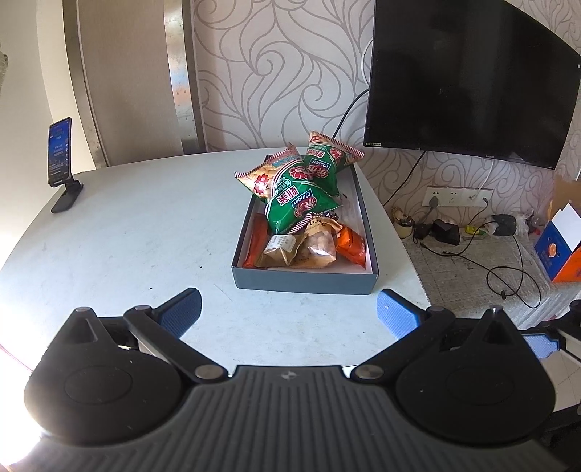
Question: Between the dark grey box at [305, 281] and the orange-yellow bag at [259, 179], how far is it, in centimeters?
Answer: roughly 16.3 cm

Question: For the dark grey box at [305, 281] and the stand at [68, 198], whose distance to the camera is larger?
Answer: the stand

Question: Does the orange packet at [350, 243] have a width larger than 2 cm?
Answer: yep

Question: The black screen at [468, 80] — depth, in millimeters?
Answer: roughly 540 mm

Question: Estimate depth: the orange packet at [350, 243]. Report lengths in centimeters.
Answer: roughly 34.2 cm

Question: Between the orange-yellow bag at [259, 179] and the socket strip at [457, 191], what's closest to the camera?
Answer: the orange-yellow bag

